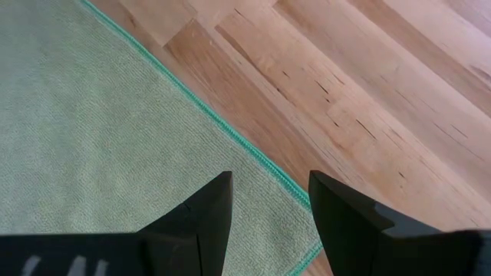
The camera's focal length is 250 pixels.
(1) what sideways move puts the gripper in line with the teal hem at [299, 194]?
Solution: 0.026 meters right
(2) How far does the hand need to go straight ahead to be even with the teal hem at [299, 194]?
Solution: around 0.066 meters
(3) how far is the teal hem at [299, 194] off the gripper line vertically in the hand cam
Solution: 0.049 meters down
